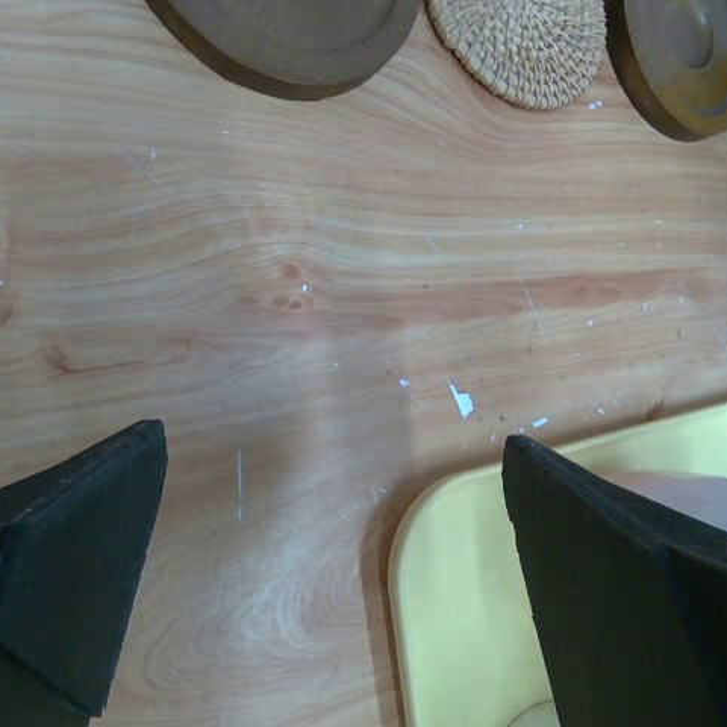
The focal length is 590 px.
How far forward, along the gripper's axis, is the brown coaster at column 290, row 49 from the tips of the jaws? 12.4 centimetres.
Estimate how far the woven coaster at column 535, row 52 sits to the left or right of the gripper tips. Right: 8.2 centimetres.
So how far away from us is the woven coaster at column 535, row 52 in this picture? 24.9 centimetres.
Does the end effector have to travel left to line up with the brown coaster at column 290, row 49? True or false? True.
